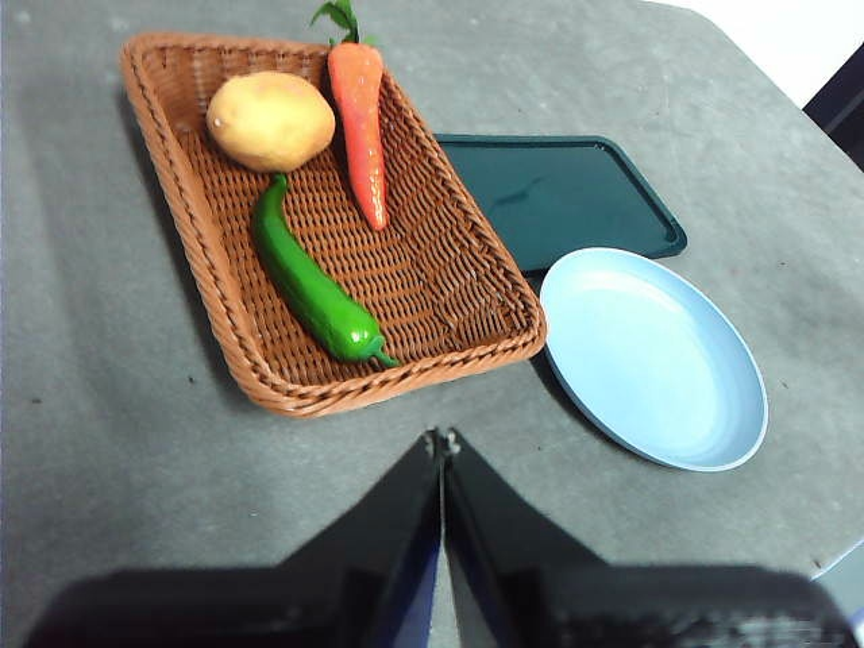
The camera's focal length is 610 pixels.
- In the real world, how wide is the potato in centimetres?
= 8.3
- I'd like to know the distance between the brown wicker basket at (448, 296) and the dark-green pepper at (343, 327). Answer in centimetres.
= 9.5
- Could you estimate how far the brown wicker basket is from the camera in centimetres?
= 41.7
